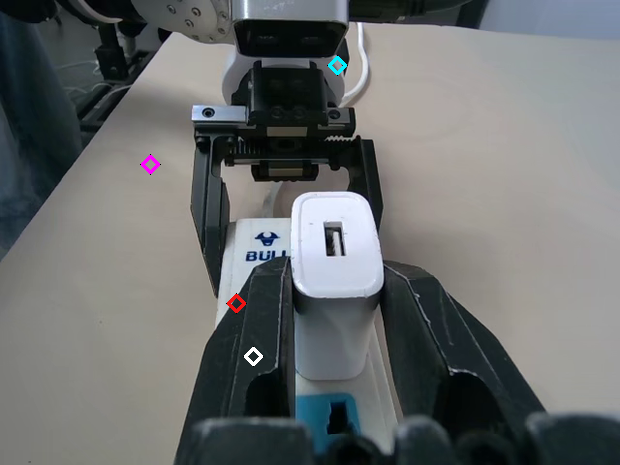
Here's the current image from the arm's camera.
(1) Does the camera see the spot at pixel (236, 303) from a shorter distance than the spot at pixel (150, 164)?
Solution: yep
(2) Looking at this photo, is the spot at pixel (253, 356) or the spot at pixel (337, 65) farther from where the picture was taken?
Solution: the spot at pixel (337, 65)
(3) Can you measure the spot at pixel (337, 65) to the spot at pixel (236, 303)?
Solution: 15.3 cm
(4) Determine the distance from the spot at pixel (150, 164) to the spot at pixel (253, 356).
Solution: 22.3 cm
